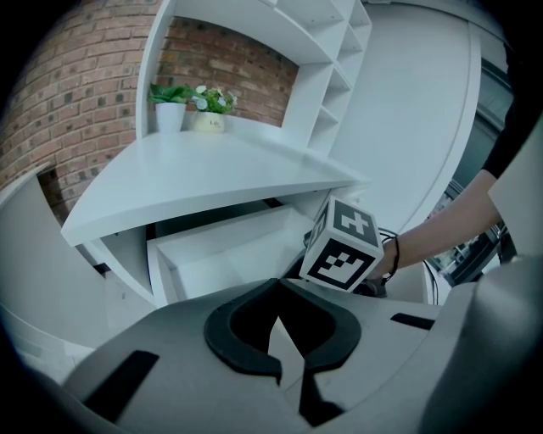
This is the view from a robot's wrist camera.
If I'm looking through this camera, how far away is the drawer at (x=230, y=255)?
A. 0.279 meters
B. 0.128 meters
A
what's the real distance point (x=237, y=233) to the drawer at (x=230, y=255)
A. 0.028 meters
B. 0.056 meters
B
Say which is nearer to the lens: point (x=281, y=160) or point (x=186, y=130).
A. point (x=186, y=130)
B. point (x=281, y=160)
B
